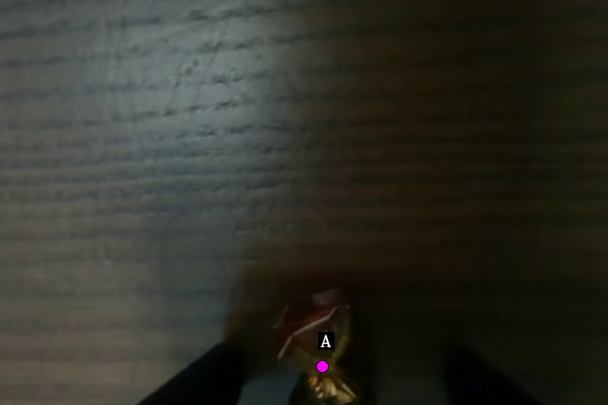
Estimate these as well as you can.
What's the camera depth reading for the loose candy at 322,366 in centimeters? 8.2 centimetres
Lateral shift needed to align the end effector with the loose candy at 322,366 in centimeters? Left: 0.5 centimetres
